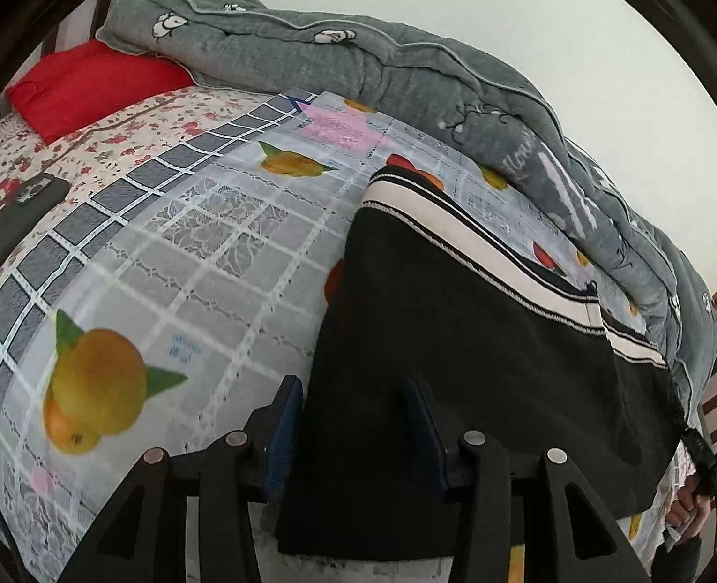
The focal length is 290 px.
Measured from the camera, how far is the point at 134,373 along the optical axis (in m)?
0.092

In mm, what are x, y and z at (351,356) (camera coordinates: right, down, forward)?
(-3, 26, 115)

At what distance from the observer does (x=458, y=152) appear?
411 millimetres

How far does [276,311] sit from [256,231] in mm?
62

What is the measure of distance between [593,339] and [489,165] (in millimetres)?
330

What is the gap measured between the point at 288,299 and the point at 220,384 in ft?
0.194

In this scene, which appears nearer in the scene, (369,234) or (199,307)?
(199,307)

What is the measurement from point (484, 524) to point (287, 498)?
69 millimetres

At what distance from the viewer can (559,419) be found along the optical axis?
13.8 centimetres

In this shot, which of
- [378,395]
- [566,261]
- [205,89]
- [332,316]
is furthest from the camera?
[566,261]

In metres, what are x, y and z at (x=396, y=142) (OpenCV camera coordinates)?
(0.053, -0.208, 0.364)

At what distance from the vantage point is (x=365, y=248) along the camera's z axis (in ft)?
0.520

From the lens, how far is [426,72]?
1.224 ft

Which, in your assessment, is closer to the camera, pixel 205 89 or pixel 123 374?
pixel 123 374

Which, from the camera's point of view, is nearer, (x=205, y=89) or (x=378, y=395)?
(x=378, y=395)

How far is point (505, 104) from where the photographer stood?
14.92 inches

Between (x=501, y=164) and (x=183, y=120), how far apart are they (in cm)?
46.1

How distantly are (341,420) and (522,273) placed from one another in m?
0.200

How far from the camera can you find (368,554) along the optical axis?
69mm

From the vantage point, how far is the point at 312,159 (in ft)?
0.864

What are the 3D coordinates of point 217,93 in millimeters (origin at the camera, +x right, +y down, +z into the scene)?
(-216, -314, 331)

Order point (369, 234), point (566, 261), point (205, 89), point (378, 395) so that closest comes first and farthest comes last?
point (378, 395), point (369, 234), point (205, 89), point (566, 261)

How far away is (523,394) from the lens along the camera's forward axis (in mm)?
142
